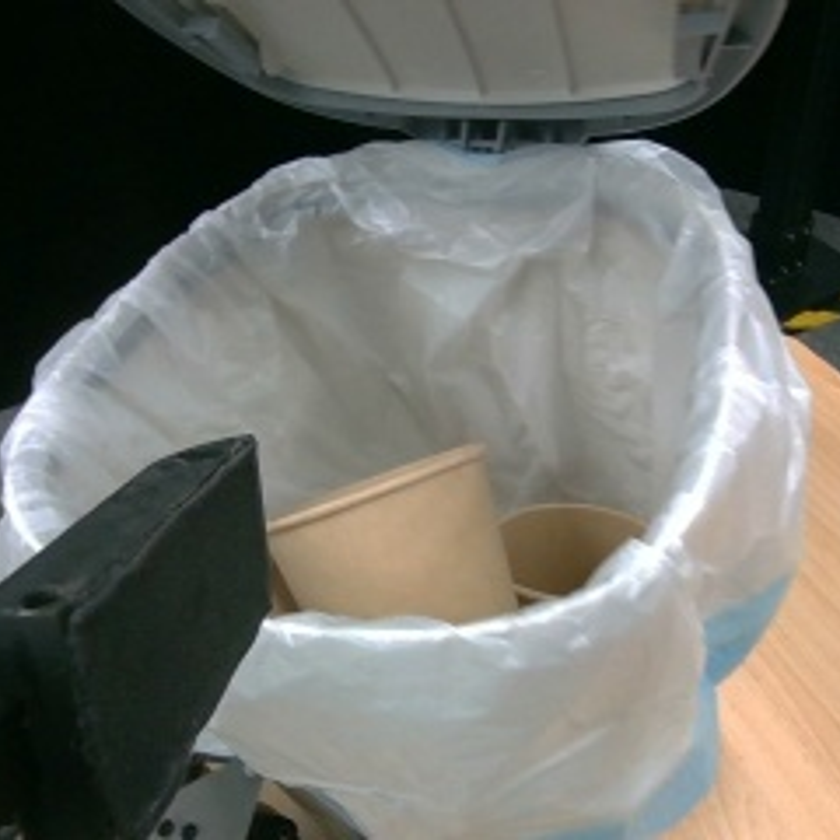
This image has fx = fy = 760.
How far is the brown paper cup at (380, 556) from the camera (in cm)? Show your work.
Physical size ≈ 6.0 cm
Endpoints: (285, 580), (496, 527)
Size in the image = √((496 - 285)² + (580 - 527)²) = 218 px
Depth = focal length · physical size / size in the image = 760 · 6.0 / 218 = 20.9 cm
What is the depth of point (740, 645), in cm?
24.2
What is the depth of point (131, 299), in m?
0.238
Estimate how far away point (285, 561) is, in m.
0.204
